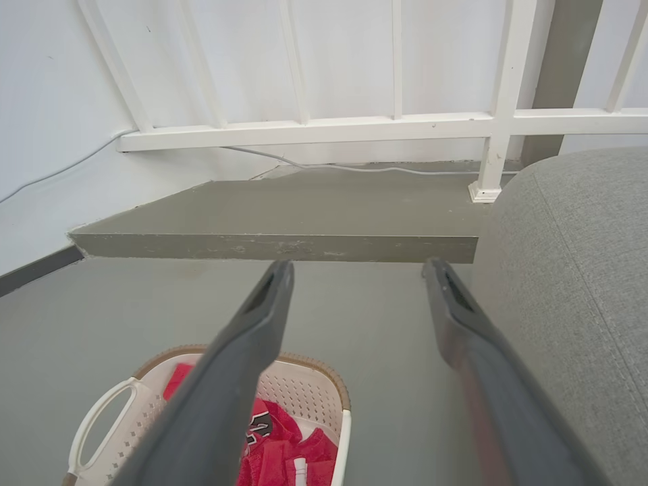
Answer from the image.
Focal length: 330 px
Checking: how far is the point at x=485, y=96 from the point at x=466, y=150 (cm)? Around 13.8 cm, point to point.
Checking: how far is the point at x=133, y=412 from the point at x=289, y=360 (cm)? Around 20.4 cm, point to point.
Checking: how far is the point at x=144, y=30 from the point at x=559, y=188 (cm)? Around 84.2 cm, point to point.
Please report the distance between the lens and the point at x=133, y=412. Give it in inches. Somewhere near 16.4 in.
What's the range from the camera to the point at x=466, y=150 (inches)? Looks like 33.2 in.
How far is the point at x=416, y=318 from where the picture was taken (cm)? 57.9 cm or so.
